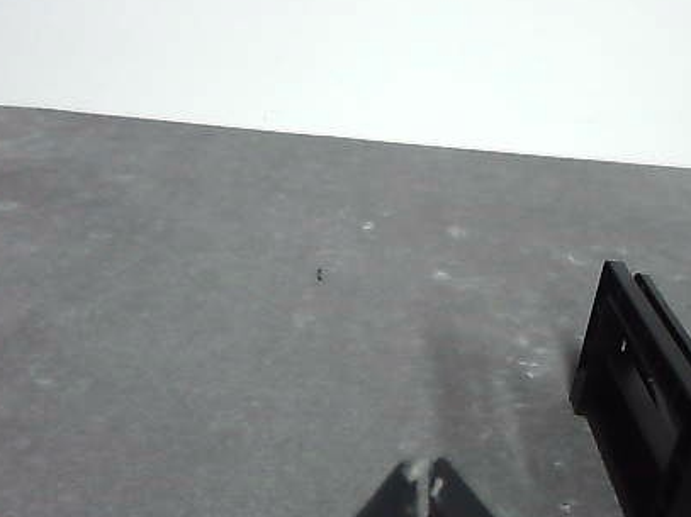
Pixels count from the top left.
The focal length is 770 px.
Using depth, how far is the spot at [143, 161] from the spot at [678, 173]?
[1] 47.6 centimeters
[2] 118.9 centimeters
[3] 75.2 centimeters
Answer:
[1]
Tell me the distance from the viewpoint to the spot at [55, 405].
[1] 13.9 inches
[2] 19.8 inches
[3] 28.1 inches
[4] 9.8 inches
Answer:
[1]
